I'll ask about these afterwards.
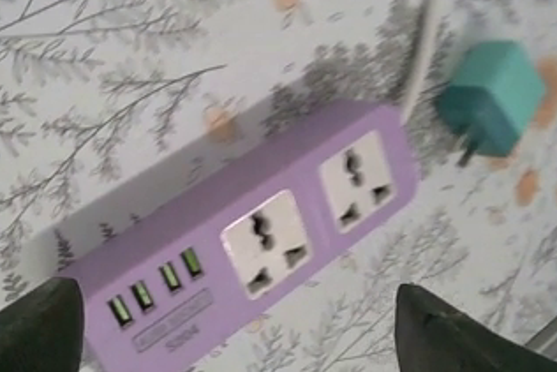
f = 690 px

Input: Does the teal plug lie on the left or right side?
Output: right
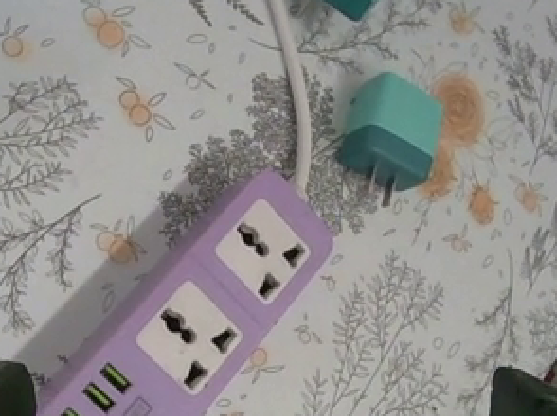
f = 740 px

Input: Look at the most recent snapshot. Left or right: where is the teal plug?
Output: right
